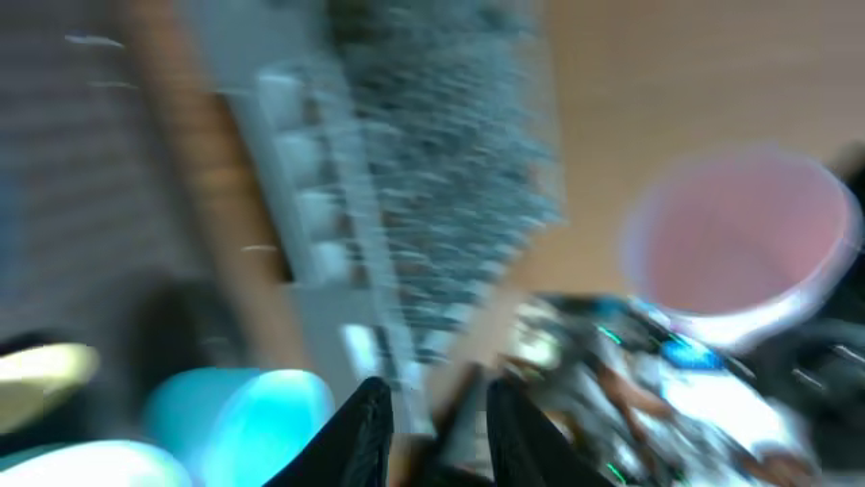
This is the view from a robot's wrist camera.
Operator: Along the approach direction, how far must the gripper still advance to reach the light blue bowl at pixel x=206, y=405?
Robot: about 10.5 centimeters
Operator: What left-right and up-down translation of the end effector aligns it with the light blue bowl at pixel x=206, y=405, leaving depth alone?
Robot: left 12.6 centimeters; down 11.3 centimeters
